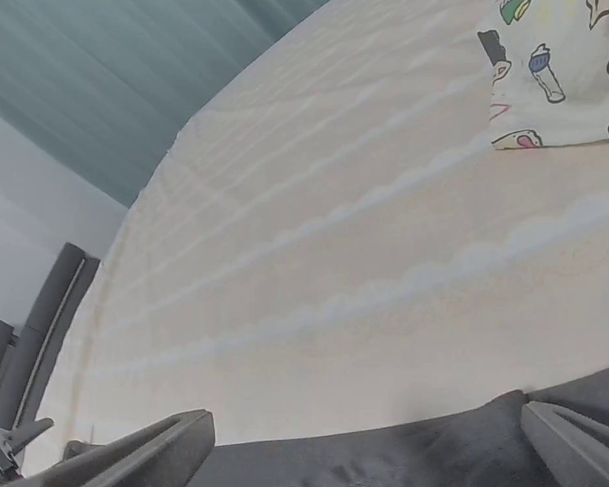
Question: How far does the camera sit from the point at (173, 436)?
Answer: 7 centimetres

Question: Camera distance of the point at (434, 294)?
Answer: 15 centimetres

Question: Along the viewing direction, how far away is the point at (582, 483)?
Answer: 5 centimetres

Question: The point at (486, 201) and the point at (331, 100): which one is nearer to the camera?
Answer: The point at (486, 201)

Question: So how far away from us is the point at (604, 89) in this picture?
Answer: 11 centimetres

Question: What depth would a depth sensor at the camera report for the point at (567, 297)?
Answer: 11 centimetres

